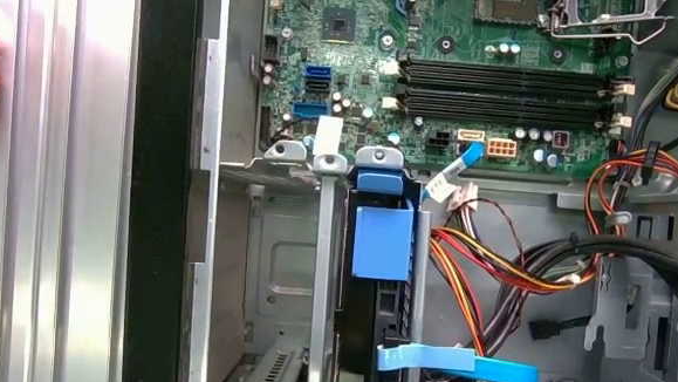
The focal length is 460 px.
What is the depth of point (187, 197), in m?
0.155
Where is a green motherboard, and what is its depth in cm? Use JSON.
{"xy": [353, 8], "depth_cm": 30.7}
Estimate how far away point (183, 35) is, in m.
0.151
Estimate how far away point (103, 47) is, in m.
0.323
